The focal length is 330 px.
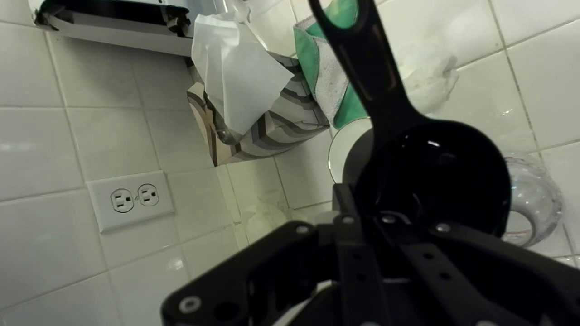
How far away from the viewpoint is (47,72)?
462 mm

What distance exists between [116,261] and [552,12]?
0.592 meters

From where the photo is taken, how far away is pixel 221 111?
40.1 cm

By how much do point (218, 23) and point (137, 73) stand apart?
0.333 metres

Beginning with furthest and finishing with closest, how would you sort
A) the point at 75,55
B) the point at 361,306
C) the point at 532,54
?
1. the point at 75,55
2. the point at 532,54
3. the point at 361,306

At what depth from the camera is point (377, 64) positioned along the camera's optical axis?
0.146m

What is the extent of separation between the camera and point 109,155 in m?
0.495

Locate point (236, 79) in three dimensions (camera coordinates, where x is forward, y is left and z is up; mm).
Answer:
(332, 56, 86)

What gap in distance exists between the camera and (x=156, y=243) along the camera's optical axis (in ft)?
1.686

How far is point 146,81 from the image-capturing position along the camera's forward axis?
0.574 m

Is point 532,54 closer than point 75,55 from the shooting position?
Yes

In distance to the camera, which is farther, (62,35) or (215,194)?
(215,194)

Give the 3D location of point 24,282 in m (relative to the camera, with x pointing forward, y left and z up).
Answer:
(0.391, 0.315, -0.138)

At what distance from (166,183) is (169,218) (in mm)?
59

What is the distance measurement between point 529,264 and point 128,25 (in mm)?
528

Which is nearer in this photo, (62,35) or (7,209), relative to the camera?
(7,209)

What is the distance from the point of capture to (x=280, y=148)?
1.594 feet

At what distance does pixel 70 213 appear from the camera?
0.442 meters

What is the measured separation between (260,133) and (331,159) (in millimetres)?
89

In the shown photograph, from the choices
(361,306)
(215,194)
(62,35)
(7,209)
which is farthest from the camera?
(215,194)

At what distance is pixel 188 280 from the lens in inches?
21.04

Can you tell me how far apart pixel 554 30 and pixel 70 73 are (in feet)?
1.971

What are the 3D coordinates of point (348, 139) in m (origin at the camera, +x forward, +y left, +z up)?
(0.371, -0.063, 0.029)
